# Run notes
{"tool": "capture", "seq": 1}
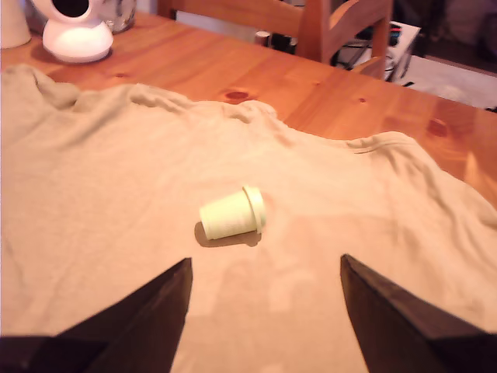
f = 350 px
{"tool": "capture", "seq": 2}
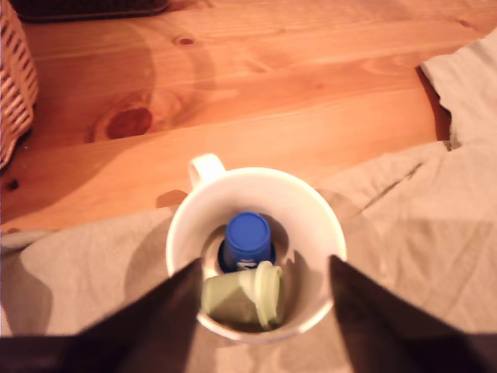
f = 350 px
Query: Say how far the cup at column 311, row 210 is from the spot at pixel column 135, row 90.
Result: About 7.7 inches.
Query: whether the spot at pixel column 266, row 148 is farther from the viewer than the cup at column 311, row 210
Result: Yes.
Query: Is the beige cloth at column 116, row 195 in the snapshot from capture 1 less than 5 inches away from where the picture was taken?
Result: No.
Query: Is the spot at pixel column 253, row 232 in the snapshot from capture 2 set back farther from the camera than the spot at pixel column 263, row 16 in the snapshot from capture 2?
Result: No.
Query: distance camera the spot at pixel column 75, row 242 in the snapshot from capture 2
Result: About 8.4 inches.
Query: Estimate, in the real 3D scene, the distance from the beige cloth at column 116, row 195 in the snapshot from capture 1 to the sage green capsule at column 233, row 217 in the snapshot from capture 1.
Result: About 3.9 inches.
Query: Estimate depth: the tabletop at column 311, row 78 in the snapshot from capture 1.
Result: About 18.1 inches.
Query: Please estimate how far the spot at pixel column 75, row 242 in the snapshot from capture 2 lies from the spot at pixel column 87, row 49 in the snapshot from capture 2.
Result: About 7.2 inches.
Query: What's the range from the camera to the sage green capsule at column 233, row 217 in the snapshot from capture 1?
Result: About 9.4 inches.
